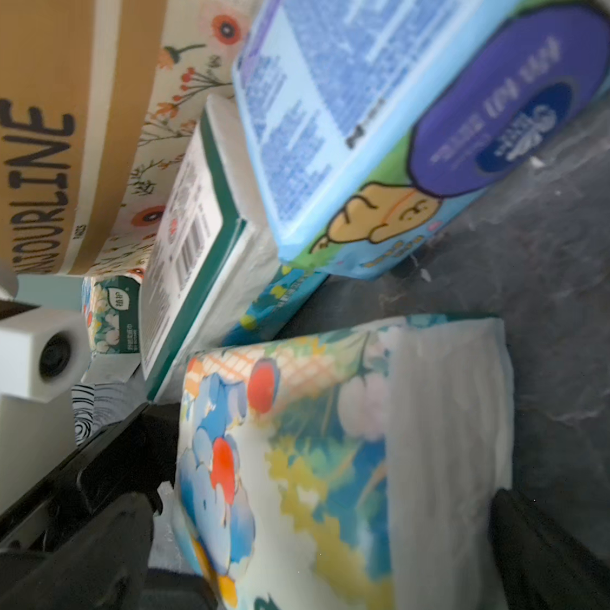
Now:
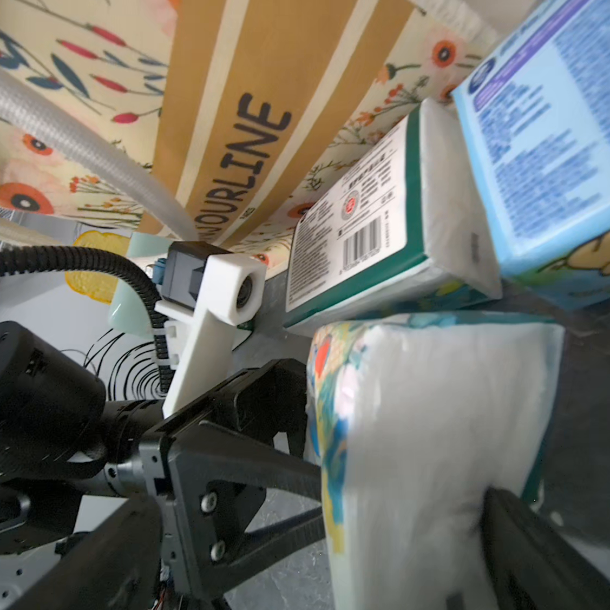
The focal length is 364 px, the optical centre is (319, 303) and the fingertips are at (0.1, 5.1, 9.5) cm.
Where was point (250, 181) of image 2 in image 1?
[60, 197]
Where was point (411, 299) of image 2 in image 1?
[262, 290]
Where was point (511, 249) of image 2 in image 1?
[280, 234]
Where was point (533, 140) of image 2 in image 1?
[278, 115]
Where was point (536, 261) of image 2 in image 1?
[303, 242]
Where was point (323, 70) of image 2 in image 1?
[89, 62]
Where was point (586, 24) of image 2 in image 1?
out of view
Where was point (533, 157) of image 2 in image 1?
[280, 133]
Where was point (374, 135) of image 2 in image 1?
[188, 125]
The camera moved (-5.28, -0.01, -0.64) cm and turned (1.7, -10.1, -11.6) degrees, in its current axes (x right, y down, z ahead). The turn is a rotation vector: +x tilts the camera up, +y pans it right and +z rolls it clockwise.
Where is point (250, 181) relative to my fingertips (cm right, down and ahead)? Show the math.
Same point in image 1: (60, 197)
Lens distortion: small
Without the rotation = (60, 197) rotated by (-1.7, 10.1, 11.6) degrees = (170, 179)
Disparity in x = 170 − 250 = -80 px
Pixels from centre = 170 − 319 = -149 px
Depth = (focal length × move right − pixels from centre × move ahead) / disparity = (364 × (-5.28) − (-149) × (-0.64)) / (-80) = (-1921.92 − 95.36) / (-80) = -2017.28 / (-80) = 25.2 cm
Right of the camera ≈ -4.7 cm
Down from the camera ≈ -7.9 cm
Offset = (right, down, depth) − fingertips = (-4.7, -7.9, 25.2) − (0.1, 5.1, 9.5) = (-4.8, -13.0, 15.7) cm
Would the fingertips close on that exact spot? no
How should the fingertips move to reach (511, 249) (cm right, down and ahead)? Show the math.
Same point in image 1: (280, 234)
Lens distortion: small
Without the rotation = (280, 234) rotated by (-1.7, 10.1, 11.6) degrees = (357, 245)
Disparity in x = 357 − 511 = -154 px
Pixels from centre = 357 − 319 = 38 px
Depth = (focal length × move right − pixels from centre × move ahead) / disparity = (364 × (-5.28) − 38 × (-0.64)) / (-154) = (-1921.92 − (-24.32)) / (-154) = -1897.6 / (-154) = 12.3 cm
Right of the camera = (x − centre x) × depth / focal length = (511 − 319) × 12.3 / 364 = 6.5 cm
Down from the camera = (y − centre y) × depth / focal length = (249 − 303) × 12.3 / 364 = -1.8 cm
Offset = (right, down, depth) − fingertips = (6.5, -1.8, 12.3) − (0.1, 5.1, 9.5) = (6.4, -6.9, 2.8) cm
Would the fingertips close on that exact spot? no
